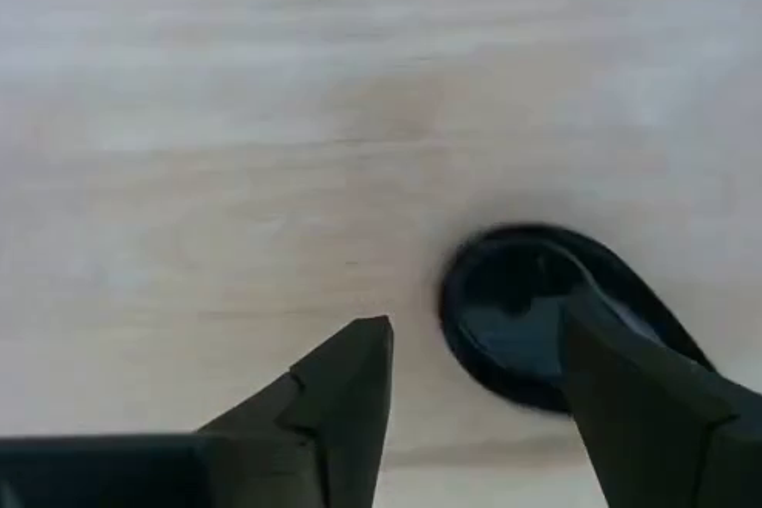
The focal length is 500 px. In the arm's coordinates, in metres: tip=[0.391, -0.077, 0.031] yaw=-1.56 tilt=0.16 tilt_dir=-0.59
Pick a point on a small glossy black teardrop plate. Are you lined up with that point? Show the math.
Small glossy black teardrop plate: at (520, 315)
Going straight down, the gripper lands at: (448, 275)
Error right in the picture ≈ 0.021 m
Error up in the picture ≈ -0.012 m
Picture right, in the arm's axes = (cos(yaw), sin(yaw)) = (cos(-1.56), sin(-1.56)) = (0.011, -1.000)
Picture up, in the arm's axes = (-sin(yaw), cos(yaw)) = (1.000, 0.011)
Move = error right · picture right + error up · picture up = 0.021 · (0.011, -1.000) + (-0.012) · (1.000, 0.011) = (-0.012, -0.021) m
Target = tip + move = (0.391, -0.077) + (-0.012, -0.021) = (0.379, -0.098) m
Length of the move = √((-0.012)² + (-0.021)²) = 0.024 m
Lined up (within 0.02 m)? 0.024 ≥ 0.02, so no
